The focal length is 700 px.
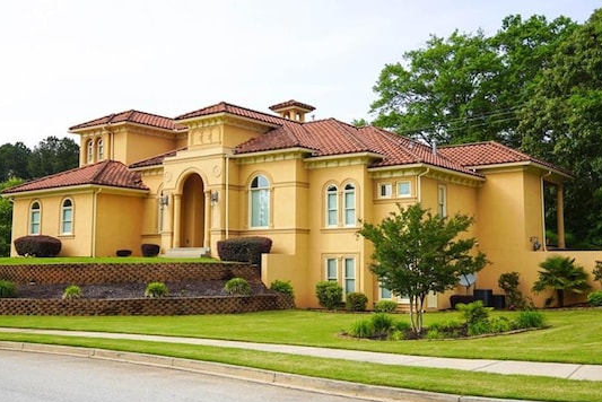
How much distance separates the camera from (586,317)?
73.5 feet

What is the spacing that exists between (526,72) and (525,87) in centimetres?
192

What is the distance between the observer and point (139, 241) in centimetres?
3690

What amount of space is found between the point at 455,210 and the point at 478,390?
839 inches

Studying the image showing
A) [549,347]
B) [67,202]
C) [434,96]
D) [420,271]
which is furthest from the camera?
[434,96]

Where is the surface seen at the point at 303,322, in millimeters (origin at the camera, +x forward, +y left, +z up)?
(22896, -73, -3932)

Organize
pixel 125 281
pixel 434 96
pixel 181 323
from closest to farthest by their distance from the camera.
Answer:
1. pixel 181 323
2. pixel 125 281
3. pixel 434 96

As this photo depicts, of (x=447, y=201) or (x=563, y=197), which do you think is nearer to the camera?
(x=447, y=201)

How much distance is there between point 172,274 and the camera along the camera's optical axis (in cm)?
2760

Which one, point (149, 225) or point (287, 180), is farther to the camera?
point (149, 225)

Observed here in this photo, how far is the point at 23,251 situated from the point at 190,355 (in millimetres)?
23960

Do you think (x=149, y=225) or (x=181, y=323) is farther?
(x=149, y=225)

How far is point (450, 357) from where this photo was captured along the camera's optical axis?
45.0ft

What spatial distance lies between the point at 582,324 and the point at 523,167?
13.9 m

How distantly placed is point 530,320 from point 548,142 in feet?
64.5

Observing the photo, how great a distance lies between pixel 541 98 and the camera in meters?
36.7

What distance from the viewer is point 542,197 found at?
32963mm

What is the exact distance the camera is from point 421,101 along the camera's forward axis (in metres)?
50.4

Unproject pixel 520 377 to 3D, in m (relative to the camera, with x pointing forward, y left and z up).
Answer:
(11.08, -3.43, -2.77)

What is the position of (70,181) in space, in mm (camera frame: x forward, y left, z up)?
(36278, 11873, 1020)

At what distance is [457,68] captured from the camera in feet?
159

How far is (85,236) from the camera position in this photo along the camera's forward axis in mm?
35239

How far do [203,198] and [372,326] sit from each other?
18779mm
